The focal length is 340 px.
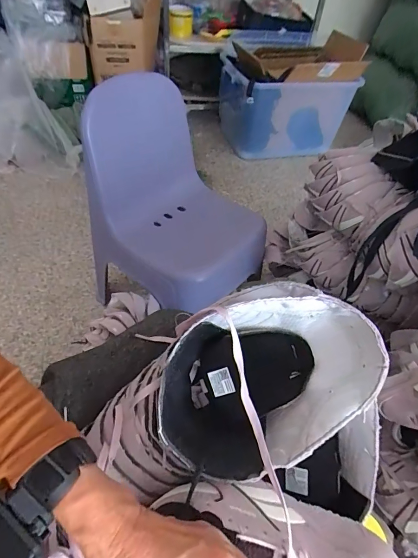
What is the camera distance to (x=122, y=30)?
4.345 feet

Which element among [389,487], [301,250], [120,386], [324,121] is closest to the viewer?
[120,386]

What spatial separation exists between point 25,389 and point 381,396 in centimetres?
53.1

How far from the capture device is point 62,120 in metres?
1.512

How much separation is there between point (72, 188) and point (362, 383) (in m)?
1.404

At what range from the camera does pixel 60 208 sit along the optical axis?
131.4 cm

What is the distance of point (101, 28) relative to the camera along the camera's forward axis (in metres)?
1.322

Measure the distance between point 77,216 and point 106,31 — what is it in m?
0.734

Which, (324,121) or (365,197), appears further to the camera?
(324,121)

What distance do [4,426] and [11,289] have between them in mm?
903

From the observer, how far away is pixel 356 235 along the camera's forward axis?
654 millimetres

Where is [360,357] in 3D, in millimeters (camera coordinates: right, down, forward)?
(127, 66, 287)

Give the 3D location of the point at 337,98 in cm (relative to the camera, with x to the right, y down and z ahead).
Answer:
(53.7, -75.2, 142.5)

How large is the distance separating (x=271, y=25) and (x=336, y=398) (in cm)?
174.9

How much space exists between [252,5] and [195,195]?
1.098 metres

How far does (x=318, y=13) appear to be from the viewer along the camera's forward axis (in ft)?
4.763

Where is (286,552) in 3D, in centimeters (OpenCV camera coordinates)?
(6.5, 23.0, 28.8)

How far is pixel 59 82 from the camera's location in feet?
5.017

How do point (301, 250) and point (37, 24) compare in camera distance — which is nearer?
point (301, 250)

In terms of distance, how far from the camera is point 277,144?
158.4 cm

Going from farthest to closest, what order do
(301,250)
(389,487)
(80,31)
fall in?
1. (80,31)
2. (301,250)
3. (389,487)

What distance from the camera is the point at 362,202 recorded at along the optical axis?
2.095 ft

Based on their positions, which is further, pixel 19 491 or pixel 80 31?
pixel 80 31
